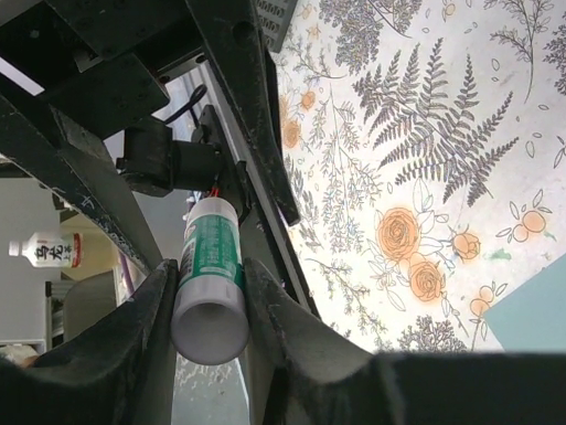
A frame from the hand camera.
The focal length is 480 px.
1. I need the width of the green-and-white glue stick at [210, 279].
About 16 mm, judging by the image.
2. Need depth of the green-and-white glue stick at [210, 279] from the camera.
121 mm, roughly.
